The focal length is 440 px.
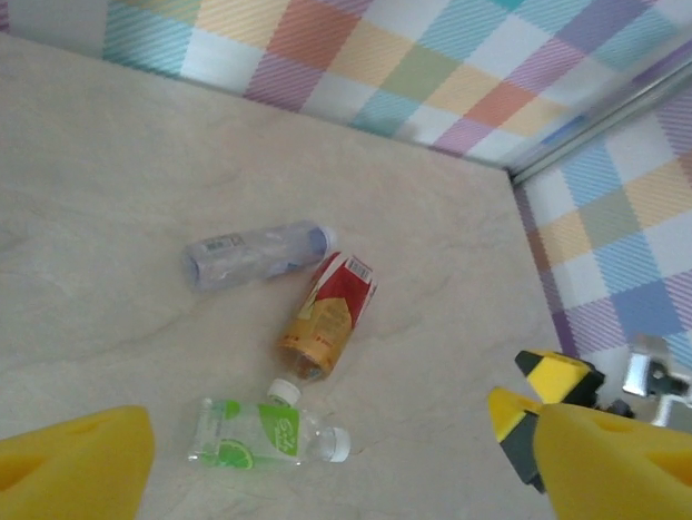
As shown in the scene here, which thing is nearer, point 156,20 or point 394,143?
point 156,20

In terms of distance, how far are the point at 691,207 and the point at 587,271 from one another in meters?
0.187

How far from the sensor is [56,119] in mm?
452

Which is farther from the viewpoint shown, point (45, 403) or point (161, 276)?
point (161, 276)

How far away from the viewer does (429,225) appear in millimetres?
706

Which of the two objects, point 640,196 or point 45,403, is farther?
point 640,196

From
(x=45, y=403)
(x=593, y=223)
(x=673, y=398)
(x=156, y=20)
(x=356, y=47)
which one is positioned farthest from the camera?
(x=593, y=223)

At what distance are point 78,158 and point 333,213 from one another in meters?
0.309

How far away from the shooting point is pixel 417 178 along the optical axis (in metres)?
0.735

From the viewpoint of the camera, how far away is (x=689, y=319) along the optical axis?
675 mm

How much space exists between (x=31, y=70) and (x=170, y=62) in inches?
5.84

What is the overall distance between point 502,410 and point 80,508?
0.328m

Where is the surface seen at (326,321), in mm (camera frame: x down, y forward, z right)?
(64, 458, -20)

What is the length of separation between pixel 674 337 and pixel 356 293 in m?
0.551

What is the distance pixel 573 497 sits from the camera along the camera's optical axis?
0.081 m

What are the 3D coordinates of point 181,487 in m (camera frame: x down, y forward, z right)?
(0.204, 0.386, -0.147)

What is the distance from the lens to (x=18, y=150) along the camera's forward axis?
421 mm

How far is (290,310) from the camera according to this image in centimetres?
51.4

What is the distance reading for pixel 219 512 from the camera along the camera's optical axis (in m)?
0.393

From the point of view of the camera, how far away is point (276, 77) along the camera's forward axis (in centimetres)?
58.9

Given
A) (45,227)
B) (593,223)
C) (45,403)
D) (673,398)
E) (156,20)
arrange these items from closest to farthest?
(673,398)
(45,403)
(45,227)
(156,20)
(593,223)

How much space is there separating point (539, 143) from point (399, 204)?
1.179ft

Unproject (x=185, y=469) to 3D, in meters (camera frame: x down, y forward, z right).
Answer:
(0.191, 0.392, -0.147)
